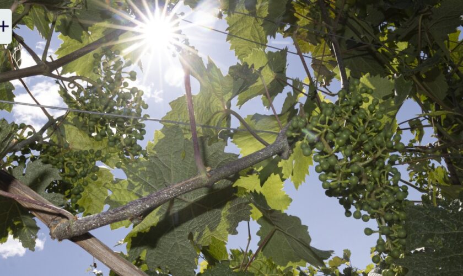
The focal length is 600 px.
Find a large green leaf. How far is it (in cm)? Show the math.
Position in the image: (205, 97)
Edge pixels: (190, 136), (216, 66)
Apparent size = √((216 - 190)² + (136 - 66)²) = 75 px
True size ≈ 9.9 cm
Depth = focal length × true size / apparent size = 600 × 9.9 / 75 = 79.2 cm
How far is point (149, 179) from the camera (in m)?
0.65
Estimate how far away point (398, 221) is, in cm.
57.0
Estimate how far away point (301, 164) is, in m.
0.83
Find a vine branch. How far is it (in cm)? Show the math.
Position in the image: (170, 192)
Edge pixels: (54, 237), (289, 146)
Apparent size = √((289 - 54)² + (237 - 146)²) = 252 px
True size ≈ 21.6 cm
Depth = focal length × true size / apparent size = 600 × 21.6 / 252 = 51.4 cm
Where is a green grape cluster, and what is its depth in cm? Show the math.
Position in the image: (359, 162)
Edge pixels: (330, 102), (398, 256)
Apparent size = √((398 - 330)² + (256 - 102)²) = 168 px
True size ≈ 16.5 cm
Depth = focal length × true size / apparent size = 600 × 16.5 / 168 = 58.9 cm
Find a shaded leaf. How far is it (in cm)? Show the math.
Position in the image: (286, 238)
Edge pixels: (253, 202), (322, 265)
Apparent size = √((322 - 253)² + (265 - 202)²) = 93 px
True size ≈ 11.2 cm
Depth = focal length × true size / apparent size = 600 × 11.2 / 93 = 72.3 cm
